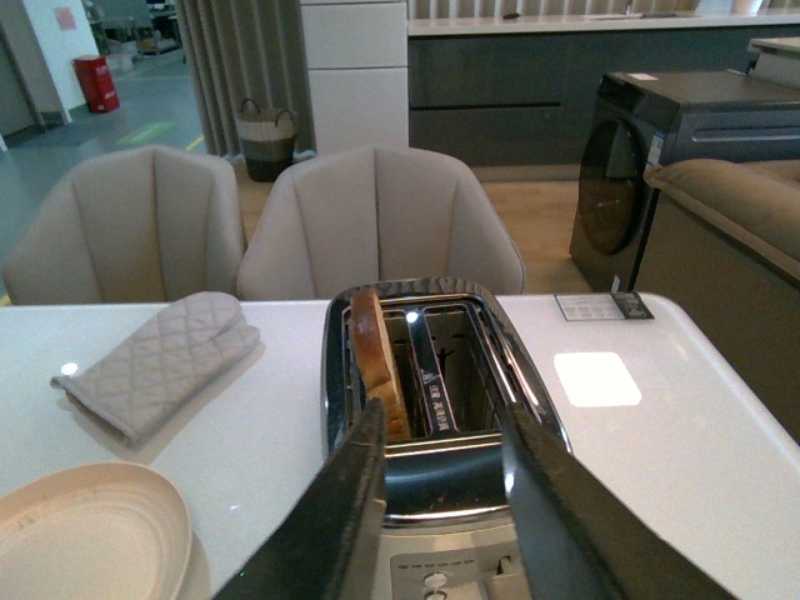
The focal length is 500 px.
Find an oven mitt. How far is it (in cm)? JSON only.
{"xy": [201, 334], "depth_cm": 67.6}
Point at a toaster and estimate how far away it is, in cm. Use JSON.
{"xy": [465, 365], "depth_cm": 45.7}
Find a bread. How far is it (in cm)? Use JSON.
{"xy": [368, 328], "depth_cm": 33.6}
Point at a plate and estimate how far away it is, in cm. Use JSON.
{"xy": [101, 530], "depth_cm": 44.9}
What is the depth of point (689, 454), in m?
0.531
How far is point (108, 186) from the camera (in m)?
0.946
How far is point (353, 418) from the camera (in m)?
0.326
